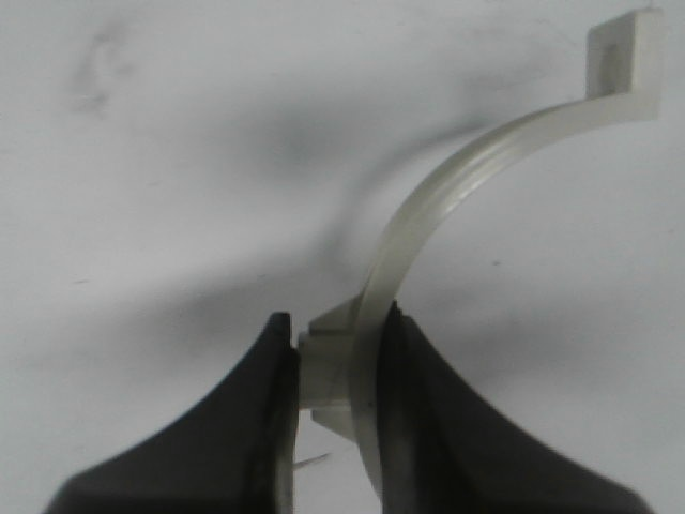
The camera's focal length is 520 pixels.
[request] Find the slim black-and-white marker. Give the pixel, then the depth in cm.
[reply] I don't see a slim black-and-white marker.
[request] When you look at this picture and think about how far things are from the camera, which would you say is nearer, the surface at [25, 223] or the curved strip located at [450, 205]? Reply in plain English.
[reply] The curved strip located at [450, 205] is nearer.
